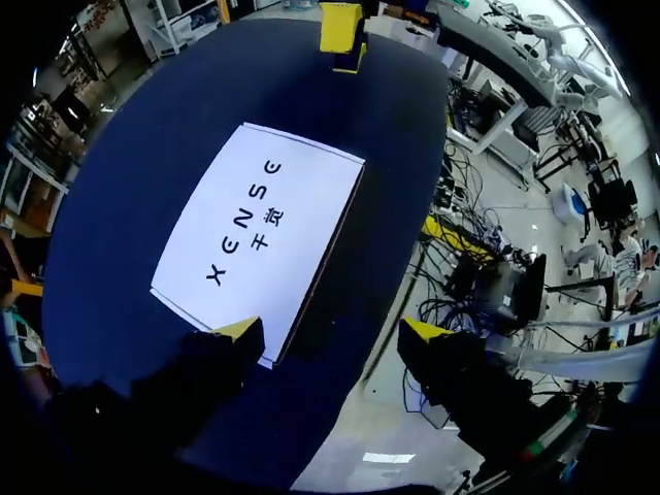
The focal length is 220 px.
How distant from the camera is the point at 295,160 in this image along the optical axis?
0.188 m

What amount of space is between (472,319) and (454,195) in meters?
0.677

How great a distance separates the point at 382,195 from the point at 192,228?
196mm

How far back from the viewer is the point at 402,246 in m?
0.222

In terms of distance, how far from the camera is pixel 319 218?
178 mm

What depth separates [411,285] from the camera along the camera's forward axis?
90.3 cm

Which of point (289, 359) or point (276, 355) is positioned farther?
point (289, 359)

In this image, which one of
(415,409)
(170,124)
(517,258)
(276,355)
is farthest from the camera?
(517,258)

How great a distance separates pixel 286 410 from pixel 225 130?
1.125ft

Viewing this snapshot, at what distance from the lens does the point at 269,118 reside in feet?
0.806

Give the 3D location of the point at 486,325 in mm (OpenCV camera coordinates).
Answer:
(758, 409, 814)

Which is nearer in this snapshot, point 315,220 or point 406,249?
point 315,220

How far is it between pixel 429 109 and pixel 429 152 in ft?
0.321

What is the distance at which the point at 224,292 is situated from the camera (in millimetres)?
158

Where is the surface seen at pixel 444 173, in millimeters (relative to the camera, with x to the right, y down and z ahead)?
(657, -397, 1100)

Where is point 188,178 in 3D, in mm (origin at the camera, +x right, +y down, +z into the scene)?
(-177, -78, 218)

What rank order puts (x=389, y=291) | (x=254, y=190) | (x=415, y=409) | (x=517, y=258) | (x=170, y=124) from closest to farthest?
1. (x=254, y=190)
2. (x=389, y=291)
3. (x=170, y=124)
4. (x=415, y=409)
5. (x=517, y=258)

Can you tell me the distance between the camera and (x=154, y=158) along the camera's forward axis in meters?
0.222

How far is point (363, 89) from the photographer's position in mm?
273

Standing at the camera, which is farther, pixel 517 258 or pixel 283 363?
pixel 517 258

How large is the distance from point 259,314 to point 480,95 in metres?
2.150

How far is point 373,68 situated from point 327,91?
124mm

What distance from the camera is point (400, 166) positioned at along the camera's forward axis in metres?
0.243
